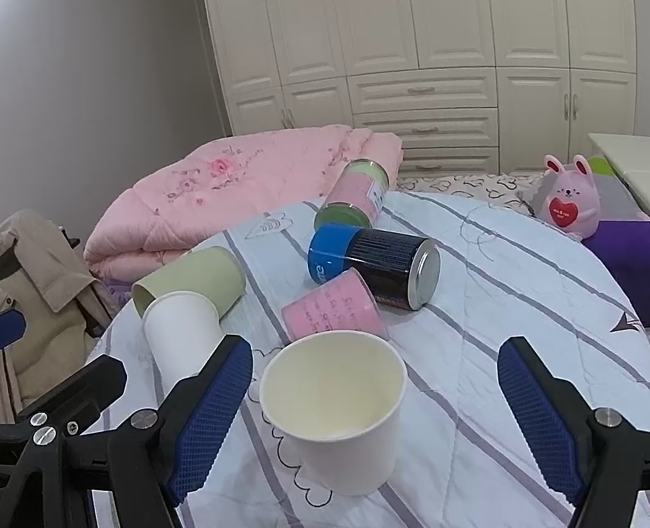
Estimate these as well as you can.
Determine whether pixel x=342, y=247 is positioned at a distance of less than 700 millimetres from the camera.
yep
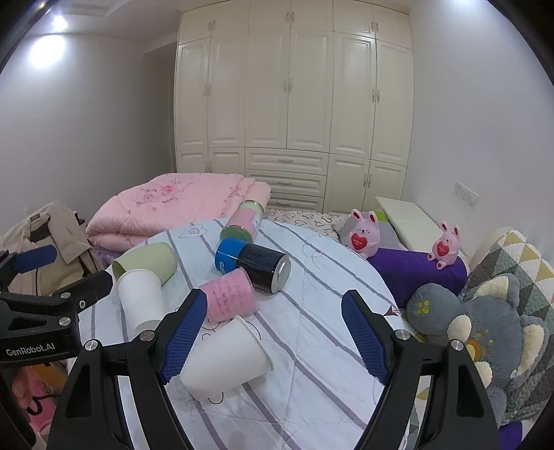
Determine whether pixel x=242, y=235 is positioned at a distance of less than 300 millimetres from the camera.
nope
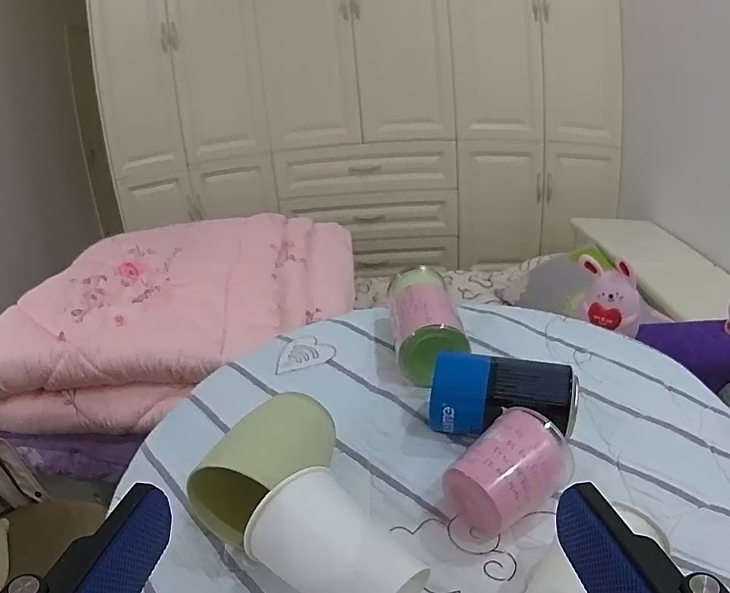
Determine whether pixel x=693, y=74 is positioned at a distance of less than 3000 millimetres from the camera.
yep
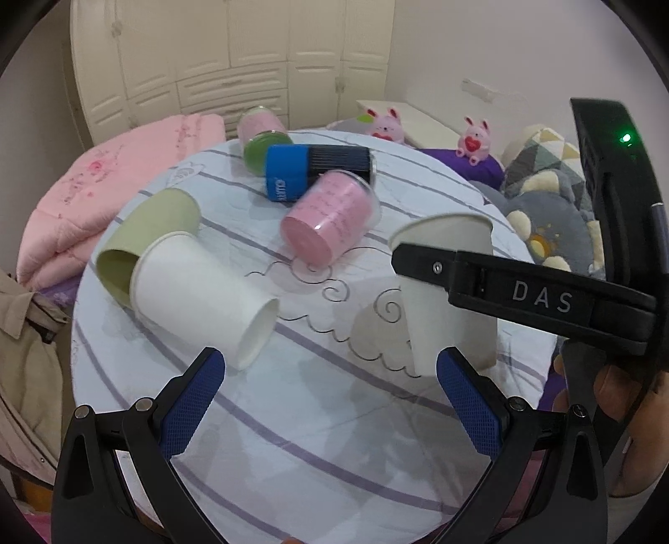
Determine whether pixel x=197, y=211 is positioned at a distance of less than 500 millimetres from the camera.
yep
